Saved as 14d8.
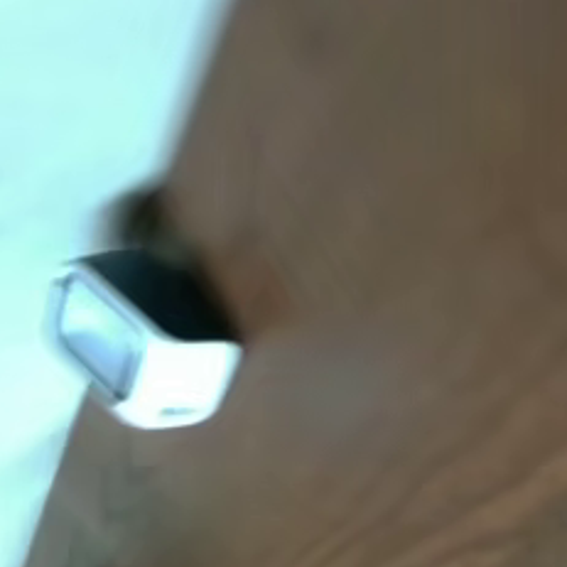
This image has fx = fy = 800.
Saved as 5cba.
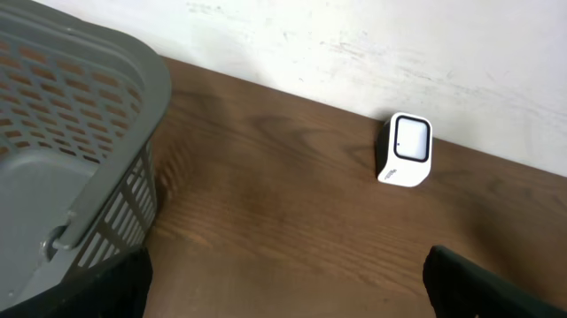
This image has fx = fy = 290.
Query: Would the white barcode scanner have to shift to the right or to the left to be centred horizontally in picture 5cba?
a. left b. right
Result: a.
